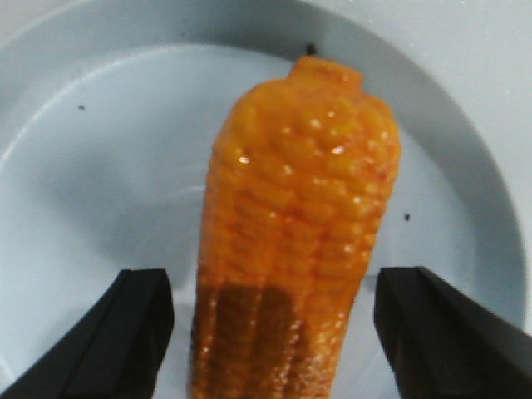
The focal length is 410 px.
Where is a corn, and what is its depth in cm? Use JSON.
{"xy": [302, 174], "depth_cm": 8.9}
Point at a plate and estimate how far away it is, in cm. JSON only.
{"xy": [120, 91], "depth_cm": 12.3}
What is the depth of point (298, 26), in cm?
11.9
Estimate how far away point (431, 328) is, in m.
0.086
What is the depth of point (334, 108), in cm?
8.7
